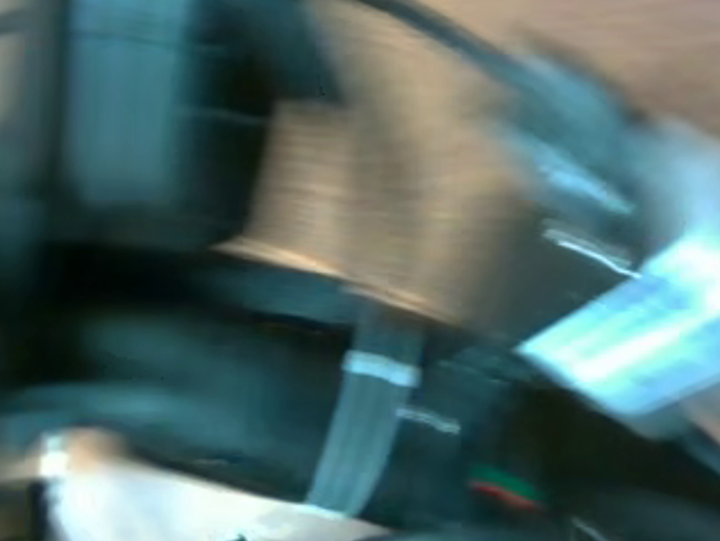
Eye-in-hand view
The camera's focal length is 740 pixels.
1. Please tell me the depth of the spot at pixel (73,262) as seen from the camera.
about 15.3 cm
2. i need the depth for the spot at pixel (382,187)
about 40.3 cm
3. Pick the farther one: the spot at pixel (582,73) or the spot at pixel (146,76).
the spot at pixel (582,73)
